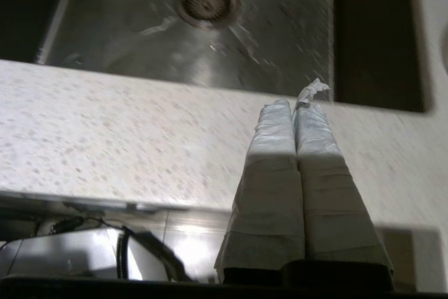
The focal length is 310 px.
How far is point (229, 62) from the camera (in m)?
0.528
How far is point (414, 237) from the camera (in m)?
0.241
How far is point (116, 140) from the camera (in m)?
0.241
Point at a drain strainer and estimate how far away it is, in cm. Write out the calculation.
Location: (207, 5)
Opposite edges: (178, 3), (237, 3)
Apparent span = 237 − 178 = 59 px
Actual span ≈ 10.8 cm
Depth = focal length × actual span ÷ apparent span = 310 × 10.8 ÷ 59 = 56.7 cm
